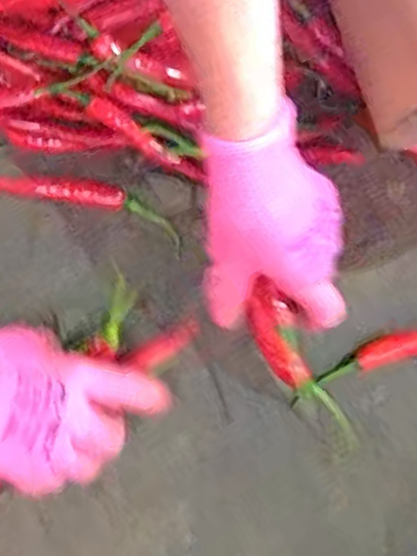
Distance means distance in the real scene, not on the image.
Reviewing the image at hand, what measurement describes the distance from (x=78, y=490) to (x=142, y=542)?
0.180 feet

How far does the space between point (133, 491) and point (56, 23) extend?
14.04 inches

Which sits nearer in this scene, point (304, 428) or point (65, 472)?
point (65, 472)

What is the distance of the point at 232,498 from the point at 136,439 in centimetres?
7.7

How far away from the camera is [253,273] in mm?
425

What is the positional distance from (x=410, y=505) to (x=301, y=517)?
0.244ft

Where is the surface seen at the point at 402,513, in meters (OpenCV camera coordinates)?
(0.129, 0.155, 0.505)

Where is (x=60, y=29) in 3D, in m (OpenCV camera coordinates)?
(-0.118, -0.199, 0.501)

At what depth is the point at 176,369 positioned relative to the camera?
1.661ft

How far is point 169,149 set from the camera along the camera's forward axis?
0.514 meters

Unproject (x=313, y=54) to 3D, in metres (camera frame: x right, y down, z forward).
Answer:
(0.085, -0.179, 0.522)

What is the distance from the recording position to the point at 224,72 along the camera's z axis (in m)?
0.361

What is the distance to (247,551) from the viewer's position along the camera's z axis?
49.3 cm

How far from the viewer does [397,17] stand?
409mm

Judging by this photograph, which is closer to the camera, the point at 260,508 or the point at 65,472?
the point at 65,472

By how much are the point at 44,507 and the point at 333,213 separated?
11.32 inches

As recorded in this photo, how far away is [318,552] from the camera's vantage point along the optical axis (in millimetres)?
497

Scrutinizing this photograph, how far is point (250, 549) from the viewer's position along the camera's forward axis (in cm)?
49.4

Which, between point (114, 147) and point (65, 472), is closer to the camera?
point (65, 472)

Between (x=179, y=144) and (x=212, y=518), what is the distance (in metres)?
0.268

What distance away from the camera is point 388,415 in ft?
1.684
